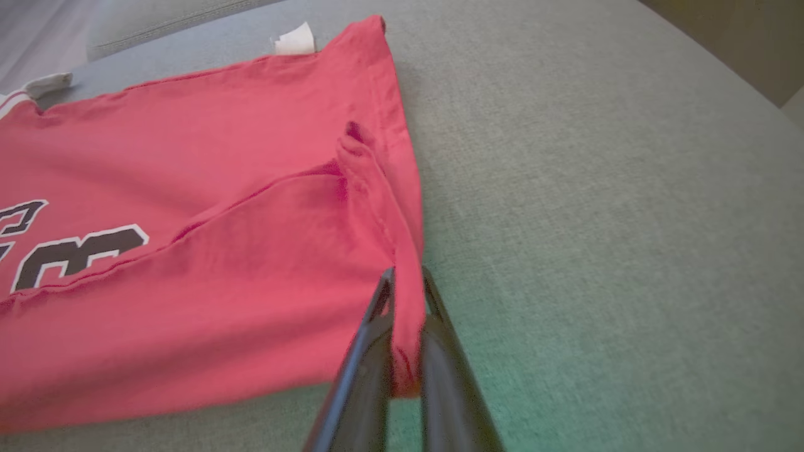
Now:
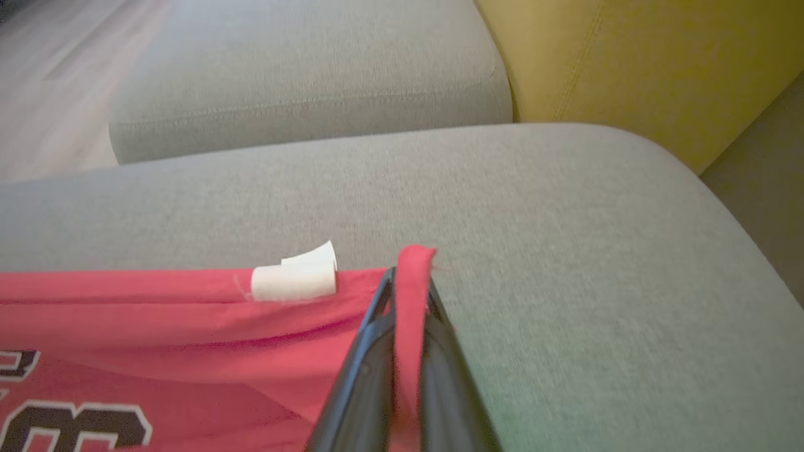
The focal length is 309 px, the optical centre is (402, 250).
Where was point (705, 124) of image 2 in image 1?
out of view
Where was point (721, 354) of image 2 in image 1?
[602, 34]
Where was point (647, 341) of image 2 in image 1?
[546, 32]
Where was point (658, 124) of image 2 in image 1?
out of view
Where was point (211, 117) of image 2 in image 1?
[180, 22]
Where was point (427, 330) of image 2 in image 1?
on the gripper
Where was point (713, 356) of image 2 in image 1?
[596, 34]
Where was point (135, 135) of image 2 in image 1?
[115, 53]
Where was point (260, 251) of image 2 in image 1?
[248, 42]
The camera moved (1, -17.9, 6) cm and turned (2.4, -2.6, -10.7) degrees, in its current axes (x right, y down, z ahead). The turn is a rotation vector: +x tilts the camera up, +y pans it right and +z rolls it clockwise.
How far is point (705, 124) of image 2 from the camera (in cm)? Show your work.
Match in image 1: out of view, so can't triangulate
Estimated depth ~ 37.3 cm
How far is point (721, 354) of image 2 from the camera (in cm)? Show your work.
Match in image 1: (602, 34)
Lens distortion: too large to triangulate
Estimated depth ~ 16.3 cm
